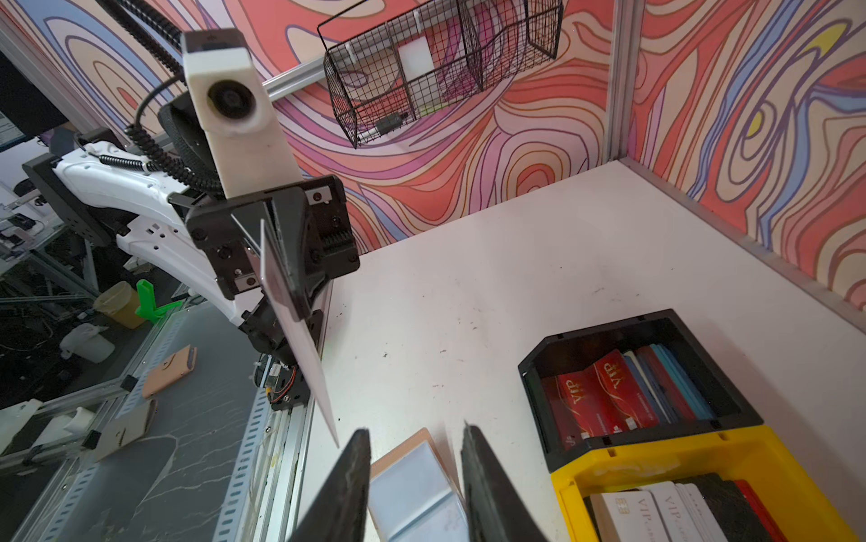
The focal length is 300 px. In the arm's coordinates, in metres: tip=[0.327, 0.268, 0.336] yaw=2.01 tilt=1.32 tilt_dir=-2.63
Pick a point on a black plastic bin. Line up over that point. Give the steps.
Black plastic bin: at (610, 328)
Going straight down, the gripper lands: below the image
Offset right in the image ≈ 0.169 m
Offset up in the image ≈ 0.192 m
Image right, in the arm's axes = (cos(yaw), sin(yaw)) = (cos(2.01), sin(2.01)) = (-0.425, 0.905)
Image up, in the arm's axes = (-sin(yaw), cos(yaw)) = (-0.905, -0.425)
Move = offset right × image right + offset up × image up = 0.169 × (-0.425, 0.905) + 0.192 × (-0.905, -0.425) = (-0.246, 0.071) m
Goal = tip + move = (0.327, 0.268) + (-0.246, 0.071) = (0.081, 0.339) m
Distance to move = √((-0.246)² + 0.071²) = 0.256 m
Lined up before moving (within 0.02 m)? 0.256 ≥ 0.02, so no
